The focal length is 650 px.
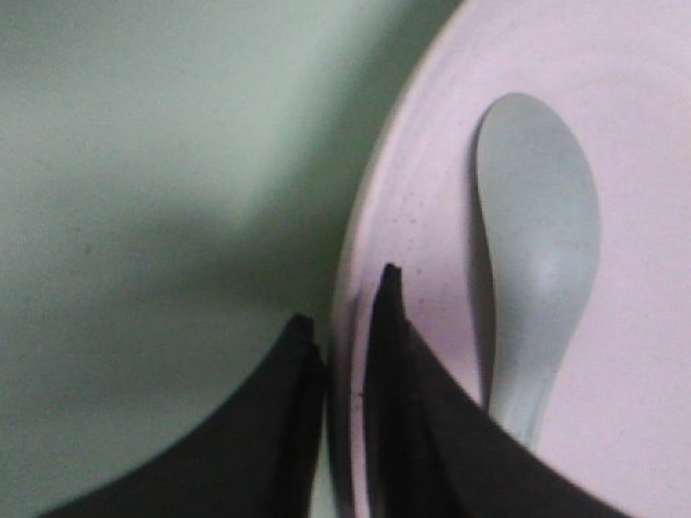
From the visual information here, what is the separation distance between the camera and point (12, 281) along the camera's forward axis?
0.124m

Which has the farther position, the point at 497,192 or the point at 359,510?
the point at 497,192

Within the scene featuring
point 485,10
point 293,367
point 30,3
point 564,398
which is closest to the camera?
point 293,367

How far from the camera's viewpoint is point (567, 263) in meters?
0.168

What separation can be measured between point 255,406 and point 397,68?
10.3 cm

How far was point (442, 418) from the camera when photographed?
0.084m

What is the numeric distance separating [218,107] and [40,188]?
3.8cm

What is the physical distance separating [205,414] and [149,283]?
3.0cm

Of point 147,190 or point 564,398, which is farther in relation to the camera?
point 564,398

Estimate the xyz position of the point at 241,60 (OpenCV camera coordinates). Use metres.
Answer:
(-0.023, -0.043, 0.141)

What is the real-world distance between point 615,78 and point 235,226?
0.386ft

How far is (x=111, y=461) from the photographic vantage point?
0.134 metres

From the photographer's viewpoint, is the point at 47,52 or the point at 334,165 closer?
the point at 47,52

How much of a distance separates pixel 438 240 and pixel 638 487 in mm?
100

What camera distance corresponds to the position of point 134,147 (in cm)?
13.1

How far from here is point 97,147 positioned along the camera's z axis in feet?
0.420

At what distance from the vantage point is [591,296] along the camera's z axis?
0.600ft

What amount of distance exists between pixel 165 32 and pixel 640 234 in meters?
0.140

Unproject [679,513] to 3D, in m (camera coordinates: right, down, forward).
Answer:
(0.101, 0.076, 0.203)

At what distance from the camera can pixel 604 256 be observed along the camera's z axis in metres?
0.184

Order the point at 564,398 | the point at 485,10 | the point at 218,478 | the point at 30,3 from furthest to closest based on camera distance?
the point at 564,398
the point at 485,10
the point at 30,3
the point at 218,478

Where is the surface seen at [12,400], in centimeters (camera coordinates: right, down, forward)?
(-6.1, 2.6, 12.5)

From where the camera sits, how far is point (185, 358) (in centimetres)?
14.0
